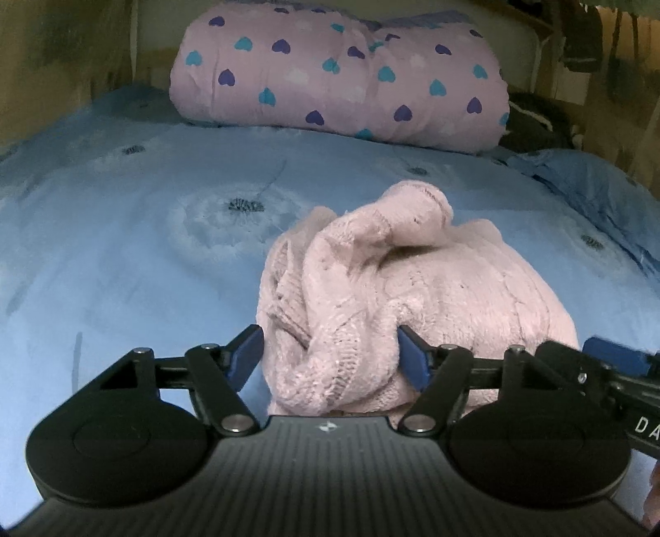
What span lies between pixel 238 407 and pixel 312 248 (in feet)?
0.371

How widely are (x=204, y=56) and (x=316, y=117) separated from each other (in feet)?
1.025

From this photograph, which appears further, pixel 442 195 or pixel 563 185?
pixel 563 185

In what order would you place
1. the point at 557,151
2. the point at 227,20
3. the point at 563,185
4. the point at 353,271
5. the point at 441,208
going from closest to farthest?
the point at 353,271 → the point at 441,208 → the point at 227,20 → the point at 563,185 → the point at 557,151

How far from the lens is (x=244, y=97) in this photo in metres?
0.618

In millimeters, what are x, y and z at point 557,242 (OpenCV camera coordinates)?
(363, -29, 397)

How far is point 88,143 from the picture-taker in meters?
0.567

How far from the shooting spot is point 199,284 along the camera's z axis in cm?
24.9

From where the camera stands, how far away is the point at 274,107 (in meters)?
0.635

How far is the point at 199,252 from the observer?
28.4 cm

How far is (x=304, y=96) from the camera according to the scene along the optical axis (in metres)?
0.614

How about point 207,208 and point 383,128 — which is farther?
point 383,128

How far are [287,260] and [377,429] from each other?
0.130 meters

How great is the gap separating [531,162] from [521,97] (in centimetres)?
55.3

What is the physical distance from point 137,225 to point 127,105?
1.039m

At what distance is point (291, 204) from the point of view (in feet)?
1.255

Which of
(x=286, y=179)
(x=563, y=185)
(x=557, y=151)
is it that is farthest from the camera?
(x=557, y=151)

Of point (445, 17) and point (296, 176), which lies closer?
point (296, 176)

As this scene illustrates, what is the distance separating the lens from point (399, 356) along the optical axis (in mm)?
127

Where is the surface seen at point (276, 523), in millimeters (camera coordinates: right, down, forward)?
(-9, 42, 35)

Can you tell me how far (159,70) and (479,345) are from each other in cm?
152.6

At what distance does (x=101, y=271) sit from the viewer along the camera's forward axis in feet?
0.793

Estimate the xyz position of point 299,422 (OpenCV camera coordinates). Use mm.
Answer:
(-7, 36, 62)
